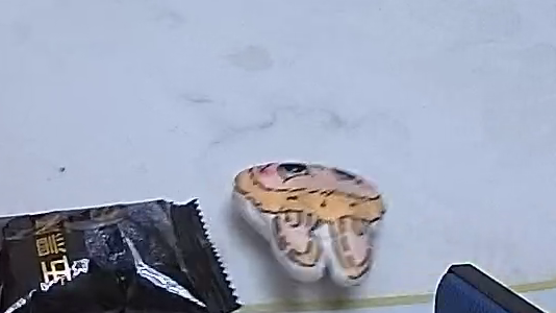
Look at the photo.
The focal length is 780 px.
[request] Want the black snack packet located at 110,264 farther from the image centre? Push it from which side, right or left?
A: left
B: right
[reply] B
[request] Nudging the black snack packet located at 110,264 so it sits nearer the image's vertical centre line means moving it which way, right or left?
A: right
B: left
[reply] A
